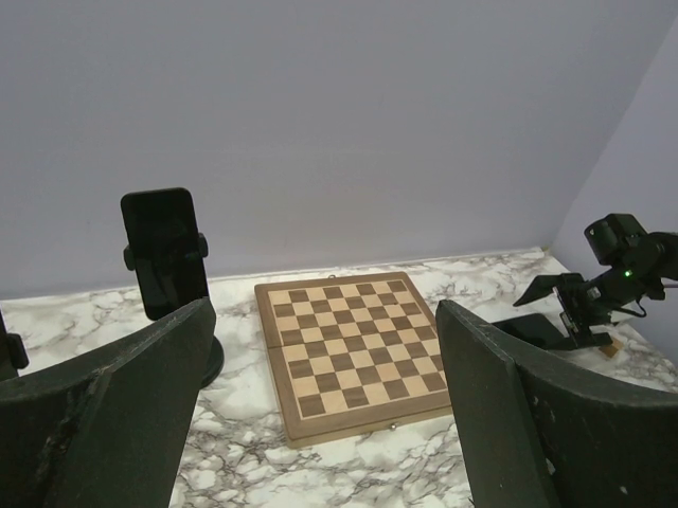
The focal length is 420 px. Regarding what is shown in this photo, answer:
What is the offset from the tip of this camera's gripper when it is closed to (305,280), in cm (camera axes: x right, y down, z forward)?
(-5.8, 2.0, 59.0)

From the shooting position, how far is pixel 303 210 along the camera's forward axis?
2.378 ft

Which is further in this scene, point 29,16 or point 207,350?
point 29,16

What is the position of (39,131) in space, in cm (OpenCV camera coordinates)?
(-38.5, -16.2, 52.3)

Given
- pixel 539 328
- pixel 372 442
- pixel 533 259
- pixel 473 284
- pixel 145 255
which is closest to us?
pixel 145 255

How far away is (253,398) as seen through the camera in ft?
1.85

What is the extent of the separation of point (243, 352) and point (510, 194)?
62.4 cm

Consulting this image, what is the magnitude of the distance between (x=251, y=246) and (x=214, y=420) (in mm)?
308

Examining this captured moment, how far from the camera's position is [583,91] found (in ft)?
2.51

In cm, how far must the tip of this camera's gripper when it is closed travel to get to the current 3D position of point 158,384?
6.1

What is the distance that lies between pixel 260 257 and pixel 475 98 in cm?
46.5

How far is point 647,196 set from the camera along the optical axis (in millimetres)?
802

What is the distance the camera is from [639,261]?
0.56 meters

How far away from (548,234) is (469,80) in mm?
489

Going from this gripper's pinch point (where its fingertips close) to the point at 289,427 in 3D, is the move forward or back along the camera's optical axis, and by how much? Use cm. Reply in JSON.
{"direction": "forward", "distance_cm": 36.6}

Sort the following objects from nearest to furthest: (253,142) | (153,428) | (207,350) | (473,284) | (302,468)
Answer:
(153,428), (207,350), (302,468), (253,142), (473,284)

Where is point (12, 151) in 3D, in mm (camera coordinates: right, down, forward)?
(-422, -137, 526)

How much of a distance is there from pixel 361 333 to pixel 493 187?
42.5cm

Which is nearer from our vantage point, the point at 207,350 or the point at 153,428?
the point at 153,428

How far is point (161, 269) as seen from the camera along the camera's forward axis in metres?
0.46

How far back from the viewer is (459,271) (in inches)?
34.41

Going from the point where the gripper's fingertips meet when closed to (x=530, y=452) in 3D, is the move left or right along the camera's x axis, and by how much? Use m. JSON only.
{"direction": "right", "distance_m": 0.041}

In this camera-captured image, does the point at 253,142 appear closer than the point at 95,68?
No

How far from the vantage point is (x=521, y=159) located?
32.24 inches

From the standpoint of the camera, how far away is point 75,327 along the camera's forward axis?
0.61 meters

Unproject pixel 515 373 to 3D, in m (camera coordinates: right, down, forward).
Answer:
(0.035, 0.023, 0.084)

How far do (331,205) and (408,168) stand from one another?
15.4cm
